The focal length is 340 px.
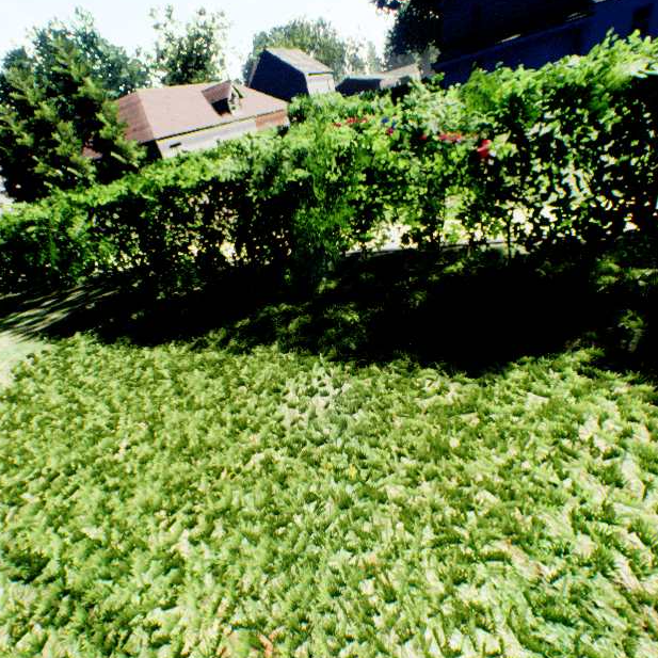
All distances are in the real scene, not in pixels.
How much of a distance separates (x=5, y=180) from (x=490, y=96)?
79318 millimetres

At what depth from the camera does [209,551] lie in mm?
1987

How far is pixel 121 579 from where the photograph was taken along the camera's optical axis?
1.87m

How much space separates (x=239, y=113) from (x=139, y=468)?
43520mm

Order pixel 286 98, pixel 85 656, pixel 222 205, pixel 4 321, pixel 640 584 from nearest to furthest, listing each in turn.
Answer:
pixel 640 584
pixel 85 656
pixel 222 205
pixel 4 321
pixel 286 98

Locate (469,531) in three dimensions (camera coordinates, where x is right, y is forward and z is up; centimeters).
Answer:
(71, 173, -102)

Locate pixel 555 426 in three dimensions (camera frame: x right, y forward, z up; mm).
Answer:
(1337, 2044, -575)

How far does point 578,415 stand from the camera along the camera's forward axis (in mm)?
2135

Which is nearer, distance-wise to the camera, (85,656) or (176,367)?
(85,656)

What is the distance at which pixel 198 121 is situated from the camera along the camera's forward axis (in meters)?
32.9

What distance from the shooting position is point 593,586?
4.65 ft

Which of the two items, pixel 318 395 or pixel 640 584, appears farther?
pixel 318 395

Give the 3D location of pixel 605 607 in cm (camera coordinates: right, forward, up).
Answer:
(109, 137, -110)

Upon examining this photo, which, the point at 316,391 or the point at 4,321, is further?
the point at 4,321

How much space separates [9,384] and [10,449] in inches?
72.1

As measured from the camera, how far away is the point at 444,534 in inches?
67.4

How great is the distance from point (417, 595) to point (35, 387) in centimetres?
468

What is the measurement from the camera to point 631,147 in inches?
102

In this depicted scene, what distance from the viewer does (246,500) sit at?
2.21m

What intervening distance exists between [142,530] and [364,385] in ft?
5.96

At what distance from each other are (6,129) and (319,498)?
43.6m

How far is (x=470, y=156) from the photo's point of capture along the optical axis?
304cm

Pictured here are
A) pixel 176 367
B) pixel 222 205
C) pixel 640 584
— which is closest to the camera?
pixel 640 584
